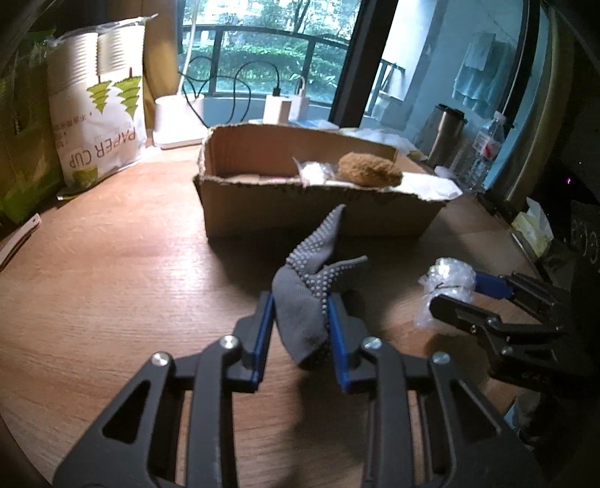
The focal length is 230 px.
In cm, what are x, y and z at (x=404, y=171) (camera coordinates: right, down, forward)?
(15.3, -10.1, 29.3)

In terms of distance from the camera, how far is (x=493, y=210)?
1.282ft

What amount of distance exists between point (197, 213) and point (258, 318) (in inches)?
6.45

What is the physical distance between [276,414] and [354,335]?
0.082m

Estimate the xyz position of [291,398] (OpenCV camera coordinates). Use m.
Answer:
(-0.004, 0.099, 0.121)

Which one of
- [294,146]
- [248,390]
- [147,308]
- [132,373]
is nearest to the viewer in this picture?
[248,390]

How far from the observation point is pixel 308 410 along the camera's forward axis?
11.8 centimetres

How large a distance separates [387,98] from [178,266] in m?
2.411

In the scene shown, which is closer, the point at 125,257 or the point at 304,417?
the point at 304,417

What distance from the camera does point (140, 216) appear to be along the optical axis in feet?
0.650

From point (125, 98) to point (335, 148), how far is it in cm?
29.3

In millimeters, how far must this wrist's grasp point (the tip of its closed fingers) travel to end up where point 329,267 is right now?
27

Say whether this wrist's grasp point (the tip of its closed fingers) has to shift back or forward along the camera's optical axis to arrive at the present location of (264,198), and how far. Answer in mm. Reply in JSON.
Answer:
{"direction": "forward", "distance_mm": 38}

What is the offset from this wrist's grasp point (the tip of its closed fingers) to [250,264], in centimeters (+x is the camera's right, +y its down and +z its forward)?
(-3.9, -1.6, 6.0)

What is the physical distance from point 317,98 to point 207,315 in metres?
2.264

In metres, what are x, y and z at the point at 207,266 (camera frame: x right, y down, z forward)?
(-0.074, 0.020, 0.180)

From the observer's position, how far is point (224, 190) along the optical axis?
0.510ft

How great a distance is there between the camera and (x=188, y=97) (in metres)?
0.313

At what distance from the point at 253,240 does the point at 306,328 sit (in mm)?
117

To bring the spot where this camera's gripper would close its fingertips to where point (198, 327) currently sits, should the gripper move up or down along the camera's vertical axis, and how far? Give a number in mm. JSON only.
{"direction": "down", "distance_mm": 24}

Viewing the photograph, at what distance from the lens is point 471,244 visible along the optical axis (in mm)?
292

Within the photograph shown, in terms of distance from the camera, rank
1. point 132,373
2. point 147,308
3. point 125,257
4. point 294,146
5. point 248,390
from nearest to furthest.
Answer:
point 248,390 → point 132,373 → point 147,308 → point 125,257 → point 294,146

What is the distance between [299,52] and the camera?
1478 millimetres

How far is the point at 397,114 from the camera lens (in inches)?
75.24

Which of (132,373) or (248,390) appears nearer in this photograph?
(248,390)

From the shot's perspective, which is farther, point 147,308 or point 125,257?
point 125,257

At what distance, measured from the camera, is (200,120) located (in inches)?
12.52
